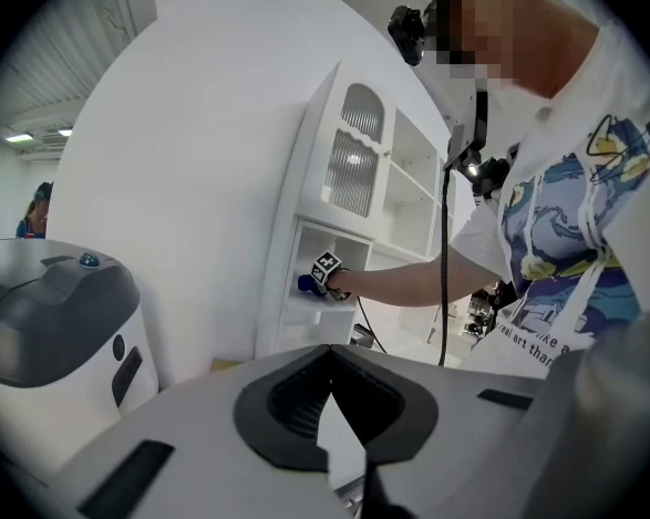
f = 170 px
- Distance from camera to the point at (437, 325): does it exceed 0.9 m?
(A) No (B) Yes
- B
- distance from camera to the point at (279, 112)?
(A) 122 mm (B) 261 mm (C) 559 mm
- C
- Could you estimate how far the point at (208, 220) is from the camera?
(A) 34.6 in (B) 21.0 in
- B
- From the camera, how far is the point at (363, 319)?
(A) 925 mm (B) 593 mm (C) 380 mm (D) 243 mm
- A
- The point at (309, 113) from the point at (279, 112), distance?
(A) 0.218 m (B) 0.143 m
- B
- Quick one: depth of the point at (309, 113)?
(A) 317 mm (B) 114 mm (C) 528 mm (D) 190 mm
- C
